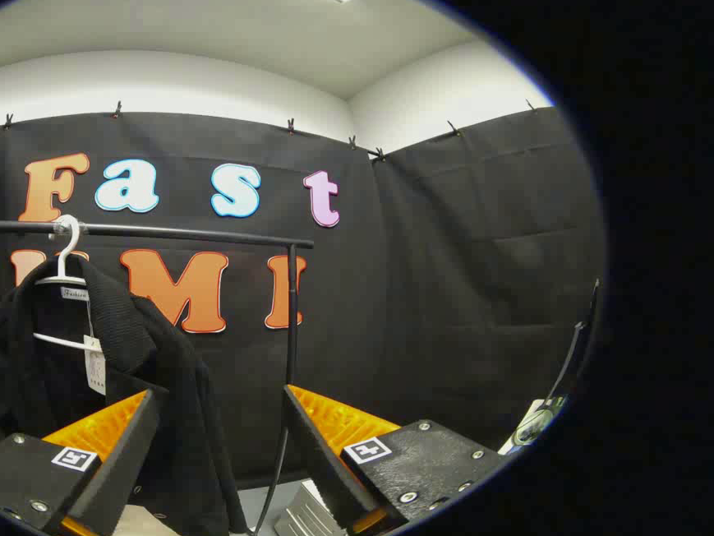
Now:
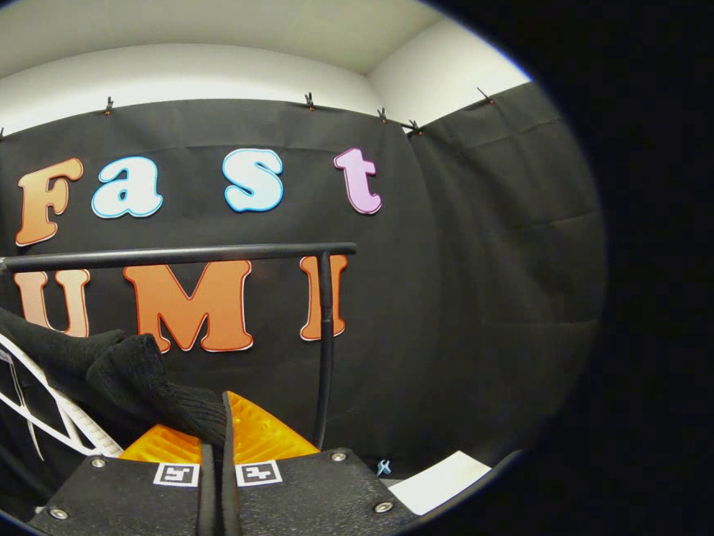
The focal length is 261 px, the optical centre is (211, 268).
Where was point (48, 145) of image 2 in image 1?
[56, 138]
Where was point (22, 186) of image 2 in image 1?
[28, 172]
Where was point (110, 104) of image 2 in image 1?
[119, 108]
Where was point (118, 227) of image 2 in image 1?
[118, 219]
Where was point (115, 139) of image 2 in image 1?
[121, 141]
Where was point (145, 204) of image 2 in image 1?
[143, 201]
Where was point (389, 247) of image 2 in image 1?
[342, 254]
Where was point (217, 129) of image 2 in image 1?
[210, 144]
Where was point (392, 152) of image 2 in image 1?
[354, 176]
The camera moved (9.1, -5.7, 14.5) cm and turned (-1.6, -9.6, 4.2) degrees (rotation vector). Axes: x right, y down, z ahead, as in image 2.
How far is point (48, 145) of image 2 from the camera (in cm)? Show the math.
In image 1: (56, 138)
Lens distortion: too large to triangulate
Depth ≈ 77.4 cm
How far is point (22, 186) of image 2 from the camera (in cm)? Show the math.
In image 1: (28, 172)
Lens distortion: too large to triangulate
Depth ≈ 75.9 cm
